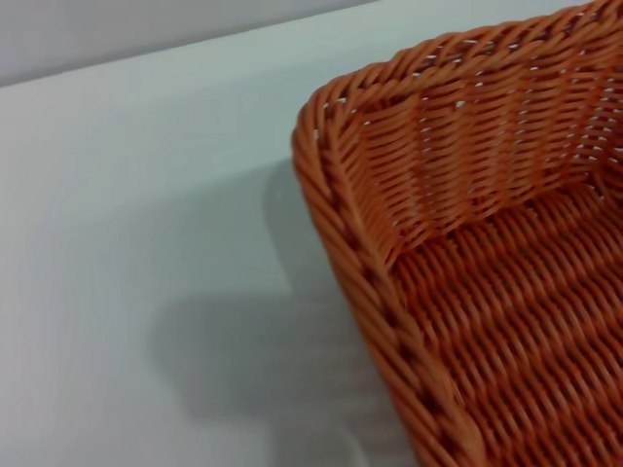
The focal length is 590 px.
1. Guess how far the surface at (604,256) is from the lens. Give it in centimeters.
about 28 cm
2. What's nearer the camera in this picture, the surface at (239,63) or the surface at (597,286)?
the surface at (597,286)
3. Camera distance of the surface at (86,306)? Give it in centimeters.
about 27 cm
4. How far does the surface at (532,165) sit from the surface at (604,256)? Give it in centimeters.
about 5 cm
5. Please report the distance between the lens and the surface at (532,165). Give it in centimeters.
about 28 cm
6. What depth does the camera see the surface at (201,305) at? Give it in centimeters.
about 27 cm
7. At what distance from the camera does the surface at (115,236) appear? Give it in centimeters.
about 29 cm
